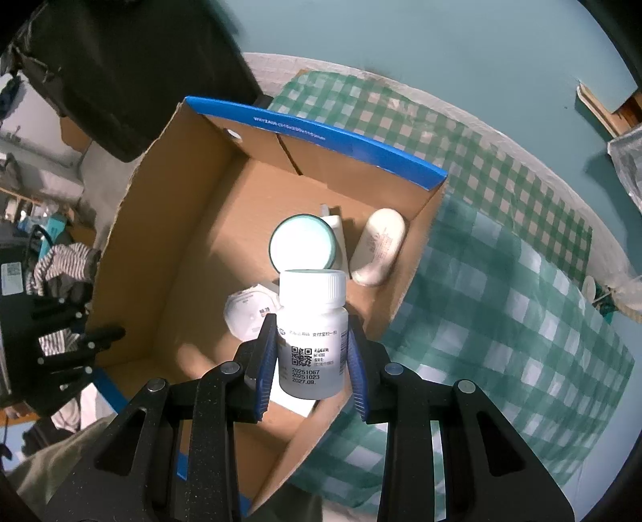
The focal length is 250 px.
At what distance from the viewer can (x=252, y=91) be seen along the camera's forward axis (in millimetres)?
865

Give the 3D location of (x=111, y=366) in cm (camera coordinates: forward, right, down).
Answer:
(20.1, -23.6, 12.6)

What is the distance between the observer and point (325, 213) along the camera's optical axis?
0.227 meters

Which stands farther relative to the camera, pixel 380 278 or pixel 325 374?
pixel 380 278

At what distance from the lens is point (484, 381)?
0.196 m

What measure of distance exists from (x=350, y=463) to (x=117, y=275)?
32.0 cm

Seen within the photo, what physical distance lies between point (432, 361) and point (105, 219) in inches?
77.03

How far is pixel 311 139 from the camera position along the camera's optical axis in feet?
0.527

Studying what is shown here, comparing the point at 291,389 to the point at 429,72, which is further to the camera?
the point at 429,72

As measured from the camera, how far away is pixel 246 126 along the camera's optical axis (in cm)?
18.2

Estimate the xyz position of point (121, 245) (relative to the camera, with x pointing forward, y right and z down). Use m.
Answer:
(0.180, -0.176, -0.013)

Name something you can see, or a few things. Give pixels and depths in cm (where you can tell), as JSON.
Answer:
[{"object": "white oval case", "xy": [379, 252], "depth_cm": 20.9}, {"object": "black bag", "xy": [133, 68]}, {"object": "green-and-white checked cloth", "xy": [501, 281], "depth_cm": 20.5}, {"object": "white pill bottle", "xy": [313, 337], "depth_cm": 9.2}]

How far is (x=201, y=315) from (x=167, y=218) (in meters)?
0.115

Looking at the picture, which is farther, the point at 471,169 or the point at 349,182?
the point at 471,169

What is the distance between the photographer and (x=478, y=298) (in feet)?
0.686

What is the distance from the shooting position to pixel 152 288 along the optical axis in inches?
9.49

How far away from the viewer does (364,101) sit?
1.989ft

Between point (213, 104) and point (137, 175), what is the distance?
0.089m
